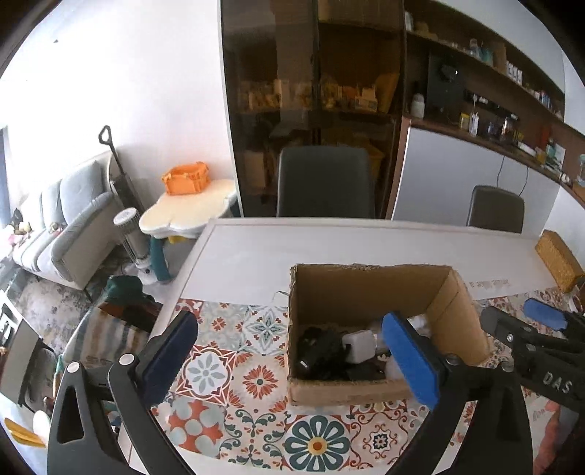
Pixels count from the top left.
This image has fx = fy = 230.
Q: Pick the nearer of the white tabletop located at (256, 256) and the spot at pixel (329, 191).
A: The white tabletop located at (256, 256).
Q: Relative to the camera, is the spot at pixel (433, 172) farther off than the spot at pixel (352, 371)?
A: Yes.
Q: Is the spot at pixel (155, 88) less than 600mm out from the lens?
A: No.
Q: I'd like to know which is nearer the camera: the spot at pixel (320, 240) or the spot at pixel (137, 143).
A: The spot at pixel (320, 240).
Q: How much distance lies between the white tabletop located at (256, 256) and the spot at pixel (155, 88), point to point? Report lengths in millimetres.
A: 1535mm.
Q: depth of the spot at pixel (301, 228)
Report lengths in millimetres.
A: 602mm.
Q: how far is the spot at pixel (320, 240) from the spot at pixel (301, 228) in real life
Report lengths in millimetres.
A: 68mm.
